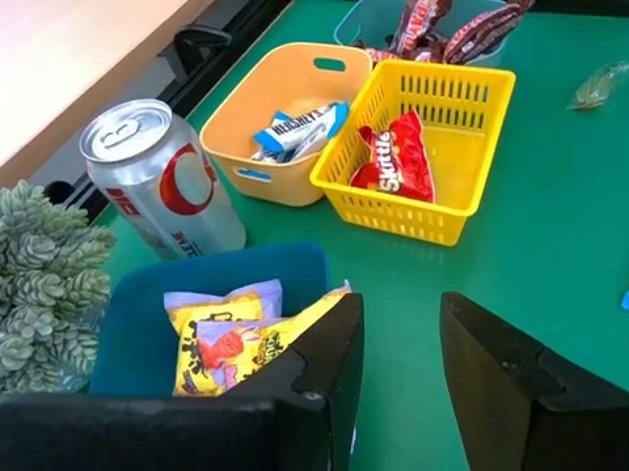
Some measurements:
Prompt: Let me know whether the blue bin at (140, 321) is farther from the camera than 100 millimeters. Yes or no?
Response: Yes.

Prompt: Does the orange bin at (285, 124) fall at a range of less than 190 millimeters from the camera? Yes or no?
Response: No.

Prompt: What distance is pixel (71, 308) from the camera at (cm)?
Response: Around 23.6 centimeters.

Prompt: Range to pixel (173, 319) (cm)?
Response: Around 27.1 centimeters.

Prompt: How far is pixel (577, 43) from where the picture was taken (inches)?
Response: Around 16.4 inches.

